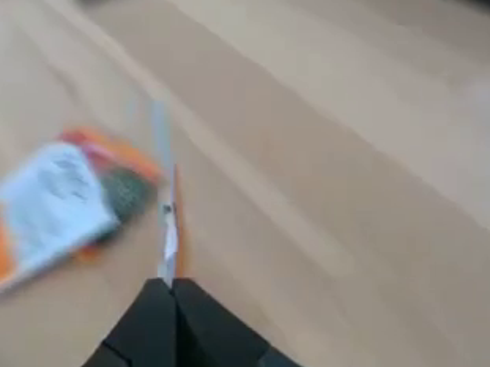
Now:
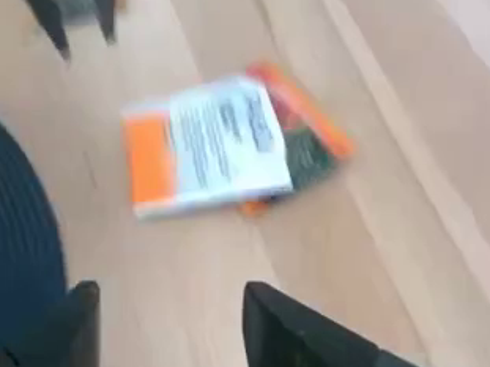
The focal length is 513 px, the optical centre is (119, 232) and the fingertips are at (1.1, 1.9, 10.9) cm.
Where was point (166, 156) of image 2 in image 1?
[4, 235]
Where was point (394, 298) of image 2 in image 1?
[237, 286]
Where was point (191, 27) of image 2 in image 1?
[9, 121]
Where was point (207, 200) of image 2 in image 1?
[45, 260]
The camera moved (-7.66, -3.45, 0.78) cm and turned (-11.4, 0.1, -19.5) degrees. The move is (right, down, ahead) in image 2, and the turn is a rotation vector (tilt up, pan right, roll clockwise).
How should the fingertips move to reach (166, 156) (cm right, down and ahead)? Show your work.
Match in image 1: (4, 235)
Lens distortion: small
Corrected for the turn = (4, 235) rotated by (11.4, -0.1, 19.5) degrees = (23, 93)
Parallax in x = 23 - 166 = -143 px
Pixels from centre = 23 - 119 = -96 px
Depth = (focal length * move right - pixels from centre * move ahead) / parallax = (513 * (-7.66) - (-96) * 0.78) / (-143) = (-3929.58 - (-74.88)) / (-143) = -3854.7 / (-143) = 27.0 cm
Right of the camera = (x - centre x) * depth / focal length = (166 - 119) * 27.0 / 513 = 2.5 cm
Down from the camera = (y - centre y) * depth / focal length = (156 - 232) * 27.0 / 513 = -4.0 cm
From the fingertips = (right, down, depth) - fingertips = (2.5, -4.0, 27.0) - (1.1, 1.9, 10.9) = (1.4, -5.9, 16.1) cm
Is that point where the fingertips would close? no
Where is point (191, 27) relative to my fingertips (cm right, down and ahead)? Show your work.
Match in image 1: (9, 121)
Lens distortion: small
Corrected for the turn = (9, 121) rotated by (11.4, -0.1, 19.5) degrees = (65, -24)
Parallax in x = 65 - 191 = -126 px
Pixels from centre = 65 - 119 = -54 px
Depth = (focal length * move right - pixels from centre * move ahead) / parallax = (513 * (-7.66) - (-54) * 0.78) / (-126) = (-3929.58 - (-42.12)) / (-126) = -3887.46 / (-126) = 30.9 cm
Right of the camera = (x - centre x) * depth / focal length = (191 - 119) * 30.9 / 513 = 4.3 cm
Down from the camera = (y - centre y) * depth / focal length = (27 - 232) * 30.9 / 513 = -12.3 cm
From the fingertips = (right, down, depth) - fingertips = (4.3, -12.3, 30.9) - (1.1, 1.9, 10.9) = (3.2, -14.2, 20.0) cm
Is that point where the fingertips would close? no
